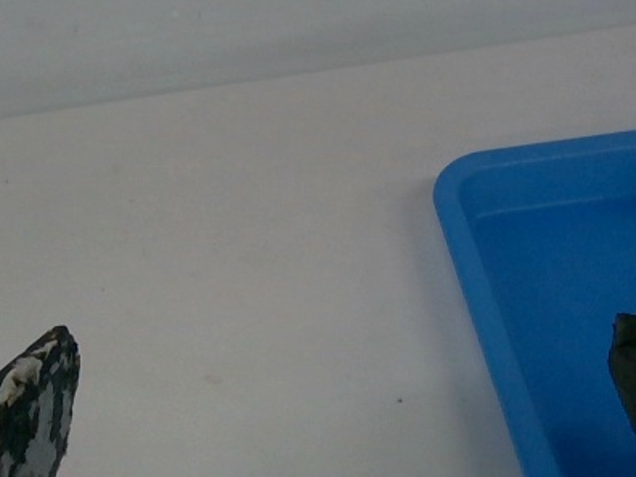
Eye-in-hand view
Question: Which one is less deep in the scene, point x=350, y=273 or point x=196, y=166?
Answer: Point x=350, y=273.

Question: What's the distance to point x=108, y=233 from the camera position?
Answer: That's 39.1cm.

Question: farther from camera: point x=381, y=169 or point x=366, y=342?
Answer: Point x=381, y=169 is more distant.

